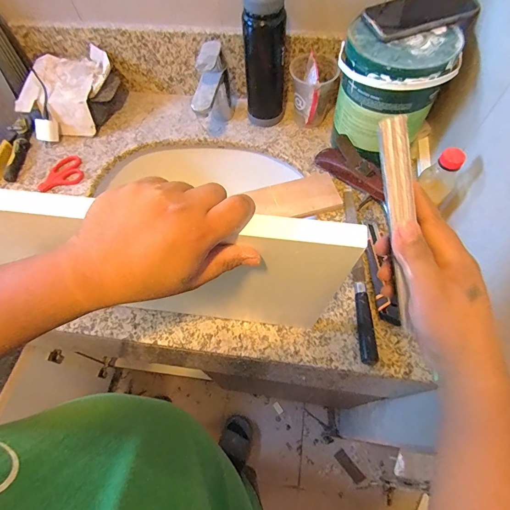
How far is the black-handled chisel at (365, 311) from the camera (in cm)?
53.2
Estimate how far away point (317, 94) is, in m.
0.643
